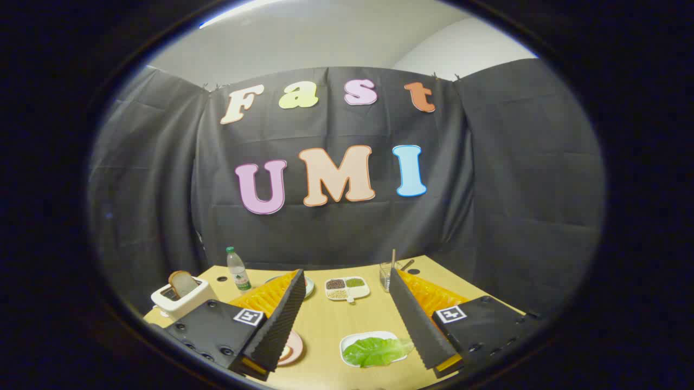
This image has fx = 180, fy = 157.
is the point at [417, 158] further away than 60 centimetres from cam
Write 1 for yes and 0 for no.
=> 1
is the point at [332, 107] further away than 60 centimetres from cam
Write 1 for yes and 0 for no.
=> 1
is the point at [469, 177] further away than 60 centimetres from cam
Write 1 for yes and 0 for no.
=> 1
is the point at [386, 297] further away than 97 centimetres from cam
Write 1 for yes and 0 for no.
=> 0
is the point at [482, 218] further away than 50 centimetres from cam
Write 1 for yes and 0 for no.
=> 1
is the point at [315, 255] further away than 42 centimetres from cam
Write 1 for yes and 0 for no.
=> 1
What's the camera depth reading for the point at [244, 104]? No need to be exact. Don't use digits.
=> eighty-one centimetres
